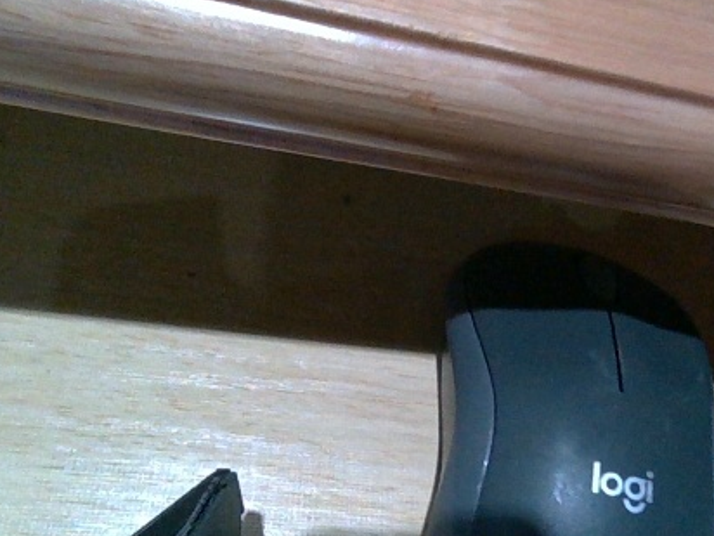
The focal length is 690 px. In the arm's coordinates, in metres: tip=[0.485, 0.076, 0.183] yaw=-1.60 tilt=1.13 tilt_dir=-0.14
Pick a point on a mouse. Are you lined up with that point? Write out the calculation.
Mouse: at (572, 493)
Spot straight below the gripper: (485, 530)
Offset right in the image ≈ 0.014 m
Offset up in the image ≈ 0.006 m
Image right, in the arm's axes = (cos(yaw), sin(yaw)) = (cos(-1.60), sin(-1.60)) = (-0.029, -1.000)
Image up, in the arm's axes = (-sin(yaw), cos(yaw)) = (1.000, -0.029)
Move = offset right × image right + offset up × image up = 0.014 × (-0.029, -1.000) + 0.006 × (1.000, -0.029) = (0.006, -0.014) m
Target = tip + move = (0.485, 0.076) + (0.006, -0.014) = (0.491, 0.062) m
Length of the move = √(0.006² + (-0.014)²) = 0.015 m
Lined up (within 0.02 m)? 0.015 < 0.02, so yes
